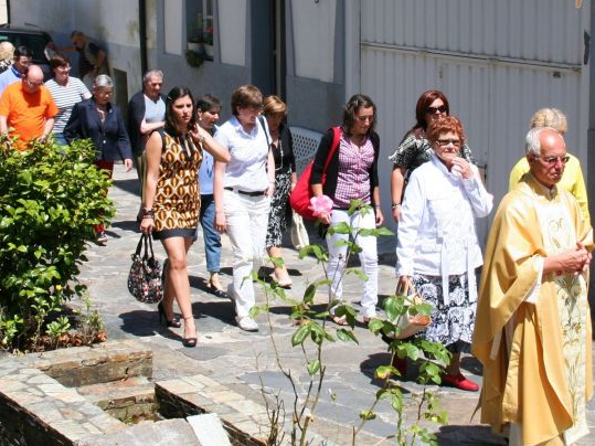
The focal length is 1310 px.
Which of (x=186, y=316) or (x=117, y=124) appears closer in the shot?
(x=186, y=316)

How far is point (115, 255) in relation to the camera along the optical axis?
12.0 metres

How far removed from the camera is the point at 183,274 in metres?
8.87

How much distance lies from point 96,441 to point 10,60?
350 inches

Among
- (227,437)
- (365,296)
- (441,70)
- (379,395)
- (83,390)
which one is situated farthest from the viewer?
(441,70)

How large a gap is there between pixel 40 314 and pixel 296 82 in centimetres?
690

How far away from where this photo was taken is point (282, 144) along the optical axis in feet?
34.3

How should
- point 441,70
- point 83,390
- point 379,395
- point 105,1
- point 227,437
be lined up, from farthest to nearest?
point 105,1 → point 441,70 → point 83,390 → point 227,437 → point 379,395

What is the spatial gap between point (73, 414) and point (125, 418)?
0.80 metres

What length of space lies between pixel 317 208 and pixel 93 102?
4.45 meters

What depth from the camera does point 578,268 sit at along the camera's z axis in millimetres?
6164

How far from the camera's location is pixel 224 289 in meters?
10.6

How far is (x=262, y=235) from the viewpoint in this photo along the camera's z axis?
31.4 feet

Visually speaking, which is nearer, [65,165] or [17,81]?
[65,165]

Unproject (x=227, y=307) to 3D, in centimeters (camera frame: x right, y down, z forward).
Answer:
(-54, 65, 1010)

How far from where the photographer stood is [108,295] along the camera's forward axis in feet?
34.4

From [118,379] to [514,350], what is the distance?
2.77 metres

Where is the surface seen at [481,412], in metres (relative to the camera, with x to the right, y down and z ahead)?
(0.92, 0.95, 6.50)

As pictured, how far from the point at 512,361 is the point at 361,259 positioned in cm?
297

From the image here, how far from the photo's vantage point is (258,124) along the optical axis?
9.59m

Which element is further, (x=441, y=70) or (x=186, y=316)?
(x=441, y=70)

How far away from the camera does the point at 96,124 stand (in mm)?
12160

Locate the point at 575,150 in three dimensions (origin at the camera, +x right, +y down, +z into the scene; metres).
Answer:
(2.07, -0.54, 9.67)
